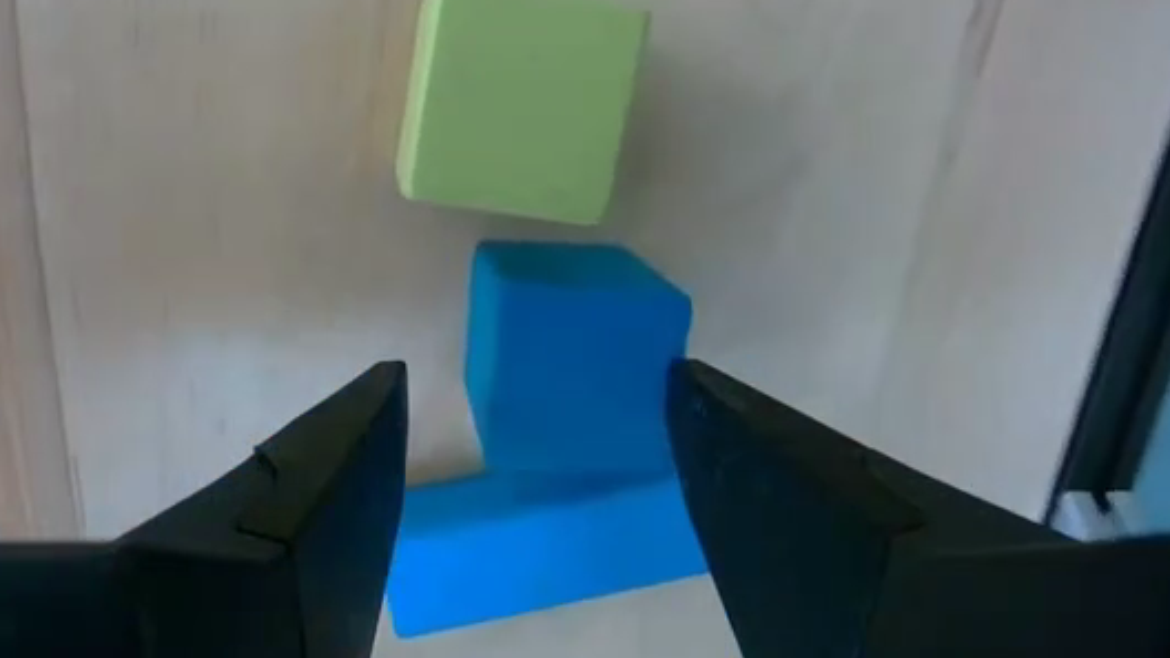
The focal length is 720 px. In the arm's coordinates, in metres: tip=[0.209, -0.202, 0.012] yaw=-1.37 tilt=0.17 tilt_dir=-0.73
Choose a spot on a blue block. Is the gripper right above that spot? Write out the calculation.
Blue block: pixel (577, 320)
Where the gripper would land: (547, 396)
Gap right in the image ~ 0.004 m
Gap up in the image ~ 0.011 m
Image right, in the arm's axes = (cos(yaw), sin(yaw)) = (cos(-1.37), sin(-1.37)) = (0.199, -0.980)
Image up, in the arm's axes = (-sin(yaw), cos(yaw)) = (0.980, 0.199)
Move = gap right * image right + gap up * image up = 0.004 * (0.199, -0.980) + 0.011 * (0.980, 0.199) = (0.012, -0.002) m
Goal = tip + move = (0.209, -0.202) + (0.012, -0.002) = (0.221, -0.204) m
Length of the move = sqrt(0.012**2 + (-0.002)**2) = 0.012 m
Lined up (within 0.02 m)? 0.012 < 0.02, so yes
